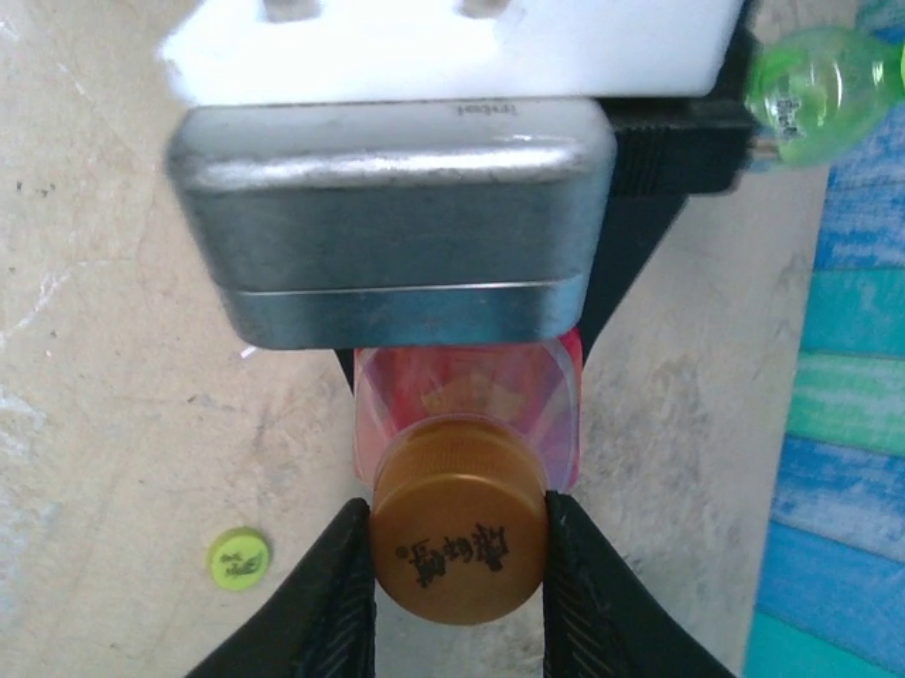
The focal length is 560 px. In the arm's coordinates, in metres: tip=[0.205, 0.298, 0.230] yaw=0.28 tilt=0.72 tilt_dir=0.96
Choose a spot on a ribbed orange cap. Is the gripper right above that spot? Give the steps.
Ribbed orange cap: pixel (460, 545)
Where the gripper would land: (461, 524)
Offset right in the picture: about -0.005 m
Offset up in the picture: about 0.000 m
Picture right, in the arm's axes = (cos(yaw), sin(yaw)) = (cos(0.28), sin(0.28)) = (0.961, 0.276)
Picture up, in the arm's axes = (-sin(yaw), cos(yaw)) = (-0.276, 0.961)
Move = offset right * picture right + offset up * picture up = -0.005 * (0.961, 0.276) + 0.000 * (-0.276, 0.961) = (-0.005, -0.001) m
Target = tip + move = (0.205, 0.298) + (-0.005, -0.001) = (0.200, 0.297) m
Length of the move = sqrt((-0.005)^2 + (-0.001)^2) = 0.005 m
Lined up (within 0.02 m)? 0.005 < 0.02, so yes
